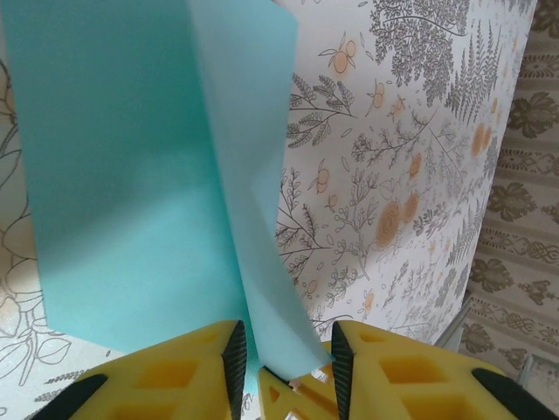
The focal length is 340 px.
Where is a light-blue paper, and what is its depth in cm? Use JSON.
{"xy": [133, 89], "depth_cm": 10.4}
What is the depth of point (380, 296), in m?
0.301
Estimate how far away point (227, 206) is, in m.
0.142
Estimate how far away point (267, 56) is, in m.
0.139
